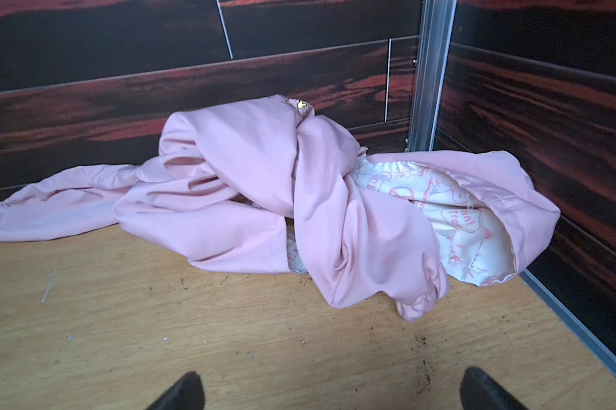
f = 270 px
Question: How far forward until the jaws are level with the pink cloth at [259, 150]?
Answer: approximately 7.9 in

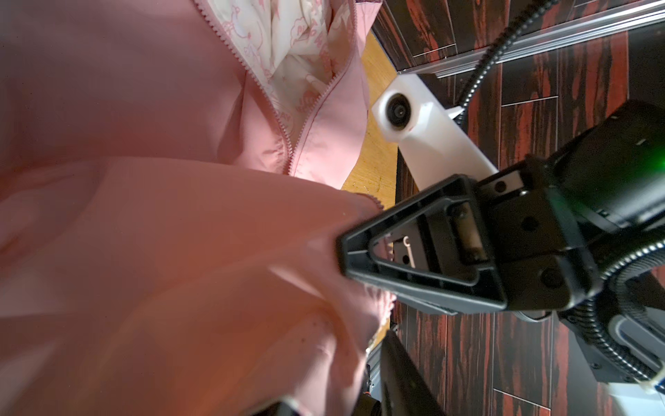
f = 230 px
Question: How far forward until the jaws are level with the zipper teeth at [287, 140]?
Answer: approximately 8.1 in

